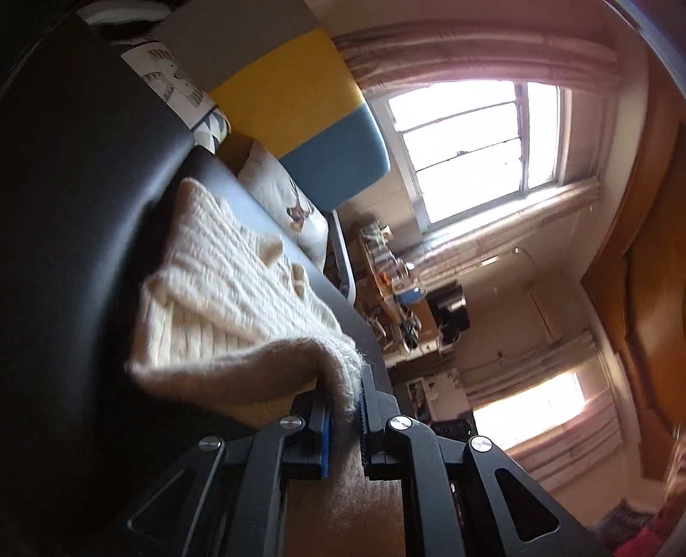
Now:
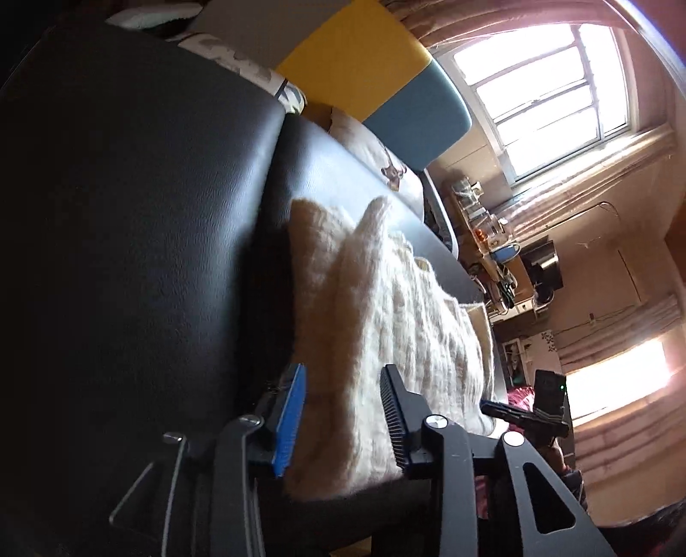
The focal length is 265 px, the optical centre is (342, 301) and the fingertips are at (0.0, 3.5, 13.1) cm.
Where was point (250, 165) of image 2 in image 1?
[143, 193]
